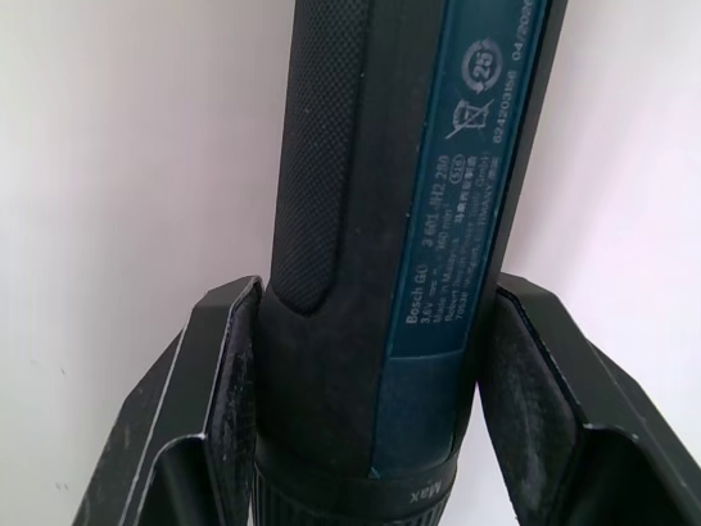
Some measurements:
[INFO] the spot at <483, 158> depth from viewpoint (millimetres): 64
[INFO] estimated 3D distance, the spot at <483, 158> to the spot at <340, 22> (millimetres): 24
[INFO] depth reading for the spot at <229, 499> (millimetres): 68
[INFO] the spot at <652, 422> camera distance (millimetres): 61
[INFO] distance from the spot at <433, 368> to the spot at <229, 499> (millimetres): 34
